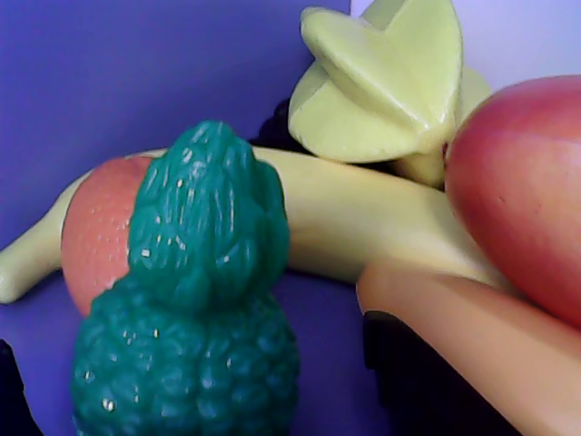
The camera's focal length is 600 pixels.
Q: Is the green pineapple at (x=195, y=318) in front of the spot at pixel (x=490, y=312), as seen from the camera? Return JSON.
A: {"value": true}
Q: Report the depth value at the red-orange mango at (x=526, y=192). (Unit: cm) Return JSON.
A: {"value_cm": 10.8}
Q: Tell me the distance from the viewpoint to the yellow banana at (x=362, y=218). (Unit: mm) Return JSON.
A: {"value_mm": 169}
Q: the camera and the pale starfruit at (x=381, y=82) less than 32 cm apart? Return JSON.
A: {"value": true}
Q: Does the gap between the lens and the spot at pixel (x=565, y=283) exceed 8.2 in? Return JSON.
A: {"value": false}
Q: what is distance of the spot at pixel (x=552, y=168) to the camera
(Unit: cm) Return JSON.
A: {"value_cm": 10.4}
